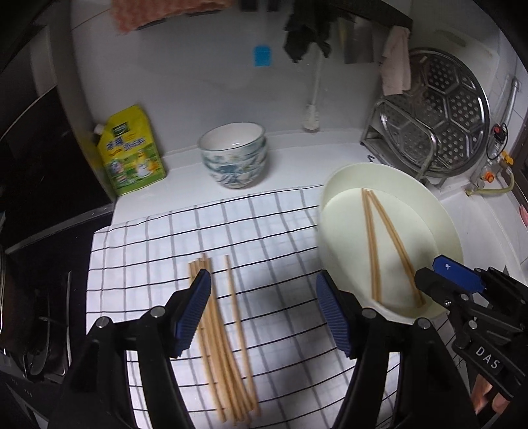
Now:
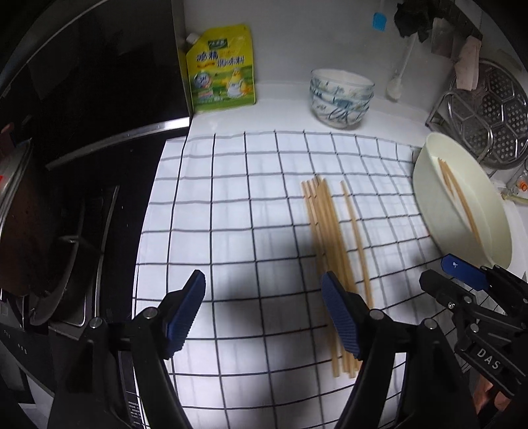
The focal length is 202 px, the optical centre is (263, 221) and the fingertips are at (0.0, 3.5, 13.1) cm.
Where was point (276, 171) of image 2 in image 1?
[169, 255]
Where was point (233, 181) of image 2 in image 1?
[138, 268]
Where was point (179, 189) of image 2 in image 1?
[104, 278]
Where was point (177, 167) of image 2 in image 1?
[102, 258]
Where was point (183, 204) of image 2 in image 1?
[107, 291]
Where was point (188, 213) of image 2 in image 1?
[111, 298]
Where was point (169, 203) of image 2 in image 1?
[99, 290]
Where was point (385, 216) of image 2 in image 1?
[274, 282]
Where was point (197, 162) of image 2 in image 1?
[114, 252]
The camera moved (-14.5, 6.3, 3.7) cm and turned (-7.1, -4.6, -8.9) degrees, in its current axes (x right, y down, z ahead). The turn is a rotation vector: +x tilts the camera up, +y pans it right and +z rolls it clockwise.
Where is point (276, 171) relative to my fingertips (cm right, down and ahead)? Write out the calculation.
Match in image 1: (169, 255)
Lens distortion: too large to triangulate
Estimated depth ≈ 26.8 cm
Right of the camera ≈ 1.8 cm
Down from the camera ≈ -6.8 cm
Offset = (right, down, depth) − fingertips = (1.8, -6.8, 26.8) − (0.0, 3.5, 13.1) = (1.8, -10.3, 13.7) cm
Is that point where the fingertips would close? no
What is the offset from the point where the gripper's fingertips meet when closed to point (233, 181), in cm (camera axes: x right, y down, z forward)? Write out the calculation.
Match in image 1: (138, 268)
Lens distortion: too large to triangulate
Estimated depth ≈ 25.5 cm
Right of the camera ≈ -3.8 cm
Down from the camera ≈ -5.2 cm
Offset = (right, down, depth) − fingertips = (-3.8, -5.2, 25.5) − (0.0, 3.5, 13.1) = (-3.8, -8.7, 12.4) cm
Is that point where the fingertips would close? no
